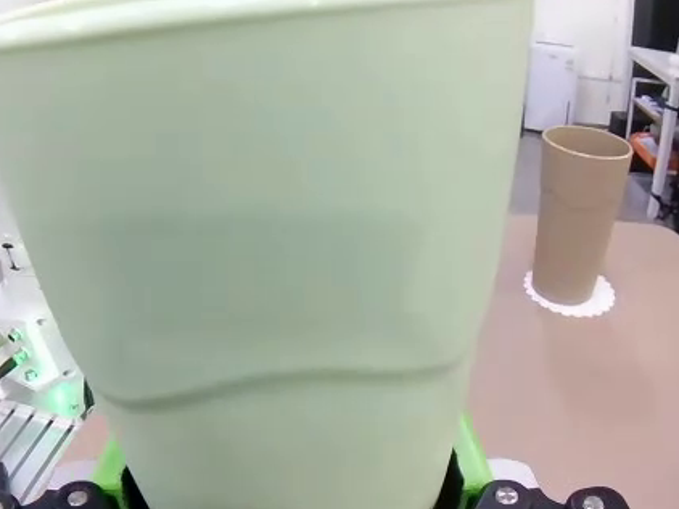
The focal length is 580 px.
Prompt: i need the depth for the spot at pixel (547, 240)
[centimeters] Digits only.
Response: 53.1

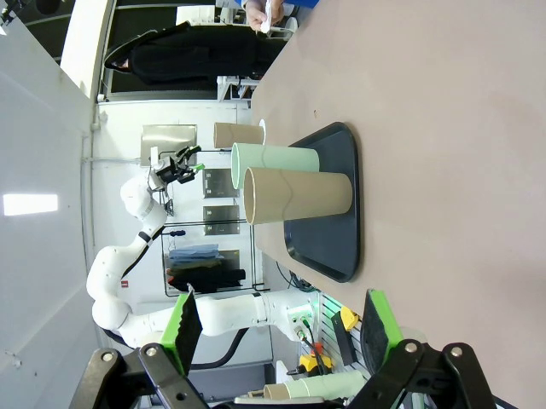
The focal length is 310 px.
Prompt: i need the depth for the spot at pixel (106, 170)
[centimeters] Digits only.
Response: 385.8

